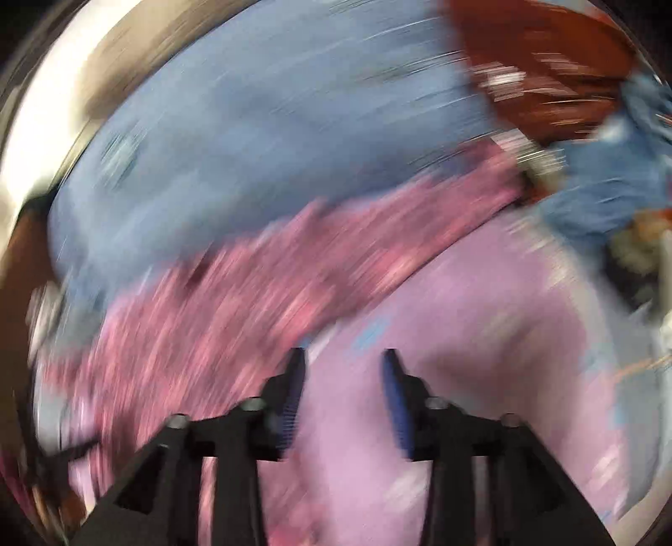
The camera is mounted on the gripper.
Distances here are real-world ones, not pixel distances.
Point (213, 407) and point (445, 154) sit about 47.7 cm from each other.
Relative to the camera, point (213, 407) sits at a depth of 23.4 cm.
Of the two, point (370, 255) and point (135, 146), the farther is point (135, 146).
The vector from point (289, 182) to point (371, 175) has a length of 13.4 cm.
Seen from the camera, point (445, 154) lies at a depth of 36.1 cm.
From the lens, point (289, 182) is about 40.7 cm away.
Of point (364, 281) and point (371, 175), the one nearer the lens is point (364, 281).
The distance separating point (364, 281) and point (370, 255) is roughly 3.9 cm.
